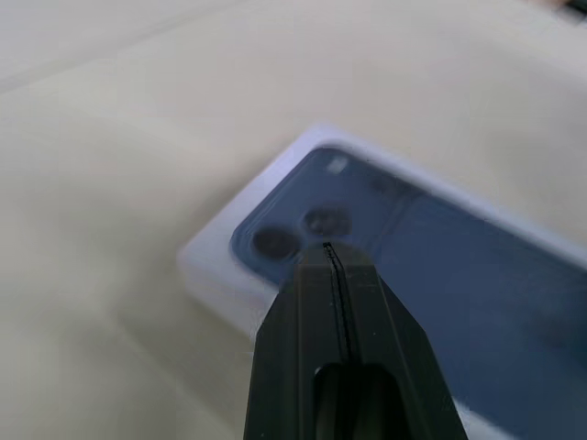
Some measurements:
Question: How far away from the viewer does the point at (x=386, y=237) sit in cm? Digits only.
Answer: 13.2

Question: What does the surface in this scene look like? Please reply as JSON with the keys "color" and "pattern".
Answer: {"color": "cream", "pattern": "mostly plain"}

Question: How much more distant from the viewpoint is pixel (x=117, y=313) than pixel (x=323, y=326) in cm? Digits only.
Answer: 6.9

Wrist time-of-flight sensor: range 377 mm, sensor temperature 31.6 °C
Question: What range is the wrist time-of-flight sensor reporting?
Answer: 377 mm

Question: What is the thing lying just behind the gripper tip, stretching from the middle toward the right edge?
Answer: A white box with a blue phone pictured on top

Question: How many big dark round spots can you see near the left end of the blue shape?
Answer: Two

